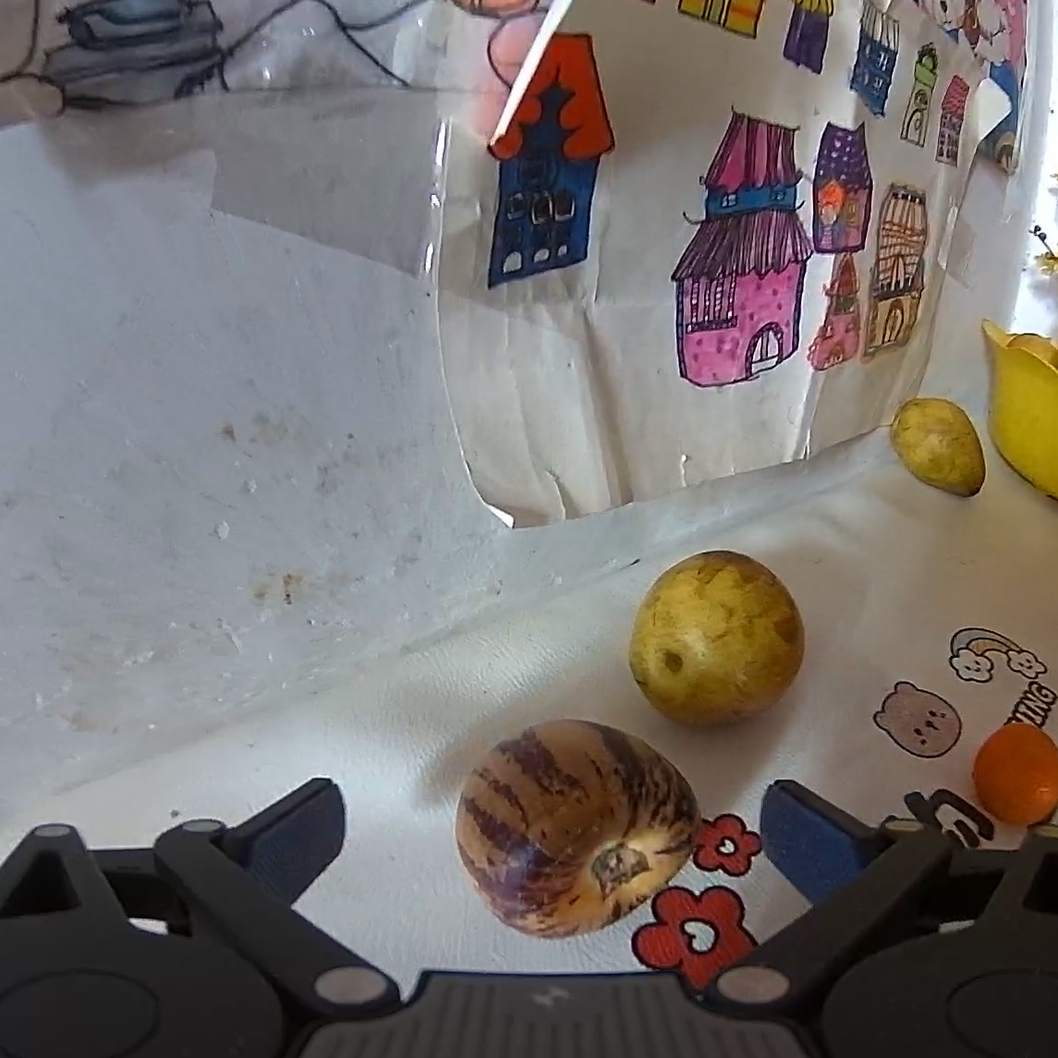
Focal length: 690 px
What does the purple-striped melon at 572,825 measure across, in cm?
approximately 4.9 cm

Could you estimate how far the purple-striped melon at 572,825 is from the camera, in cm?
approximately 13.2 cm

